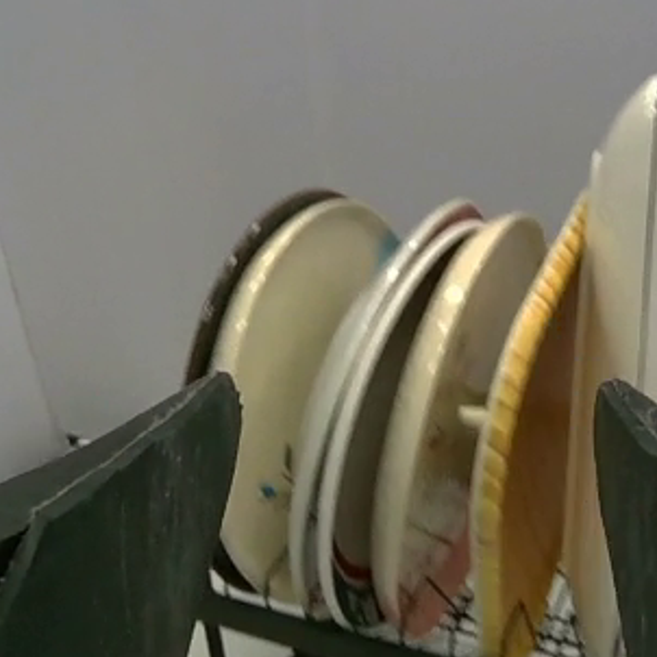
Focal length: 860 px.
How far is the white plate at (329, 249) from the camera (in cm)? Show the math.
Real size ≈ 17.3 cm
Edges: (228, 554), (333, 200)
Size in the image = √((333 − 228)² + (554 − 200)²) = 369 px
Distance from the camera = focal length × real size / size in the image = 860 × 17.3 / 369 = 40.3 cm
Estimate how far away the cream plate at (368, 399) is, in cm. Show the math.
Real size ≈ 15.7 cm
Edges: (334, 616), (425, 250)
Size in the image = √((425 − 334)² + (616 − 250)²) = 377 px
Distance from the camera = focal length × real size / size in the image = 860 × 15.7 / 377 = 35.8 cm
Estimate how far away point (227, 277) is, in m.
0.376
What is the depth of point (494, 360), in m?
0.359
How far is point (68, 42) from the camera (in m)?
0.757
